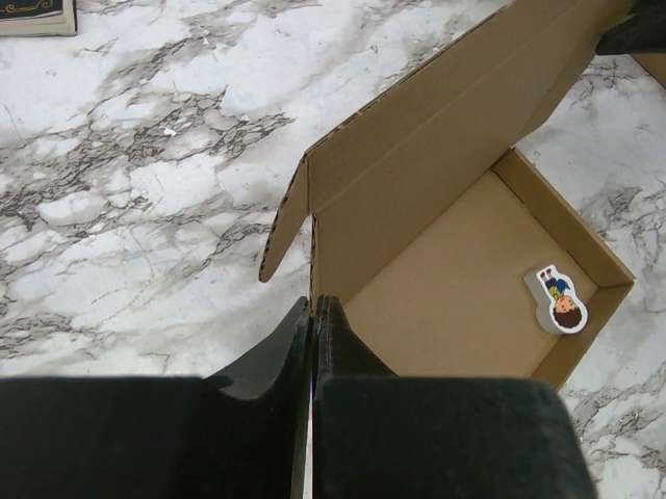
<question>Looking at the picture, what's the actual width of the small cartoon-figure sticker?</question>
<answer>2.9 centimetres</answer>
<question>From end to end, how long is the small cartoon-figure sticker?</question>
<answer>4.8 centimetres</answer>
<question>How far does the camera sit from the small cartoon-figure sticker?</question>
<answer>28.9 centimetres</answer>
<question>dist the box at (x=401, y=272) to the small cartoon-figure sticker at (x=560, y=309)?</question>
<answer>11.7 centimetres</answer>
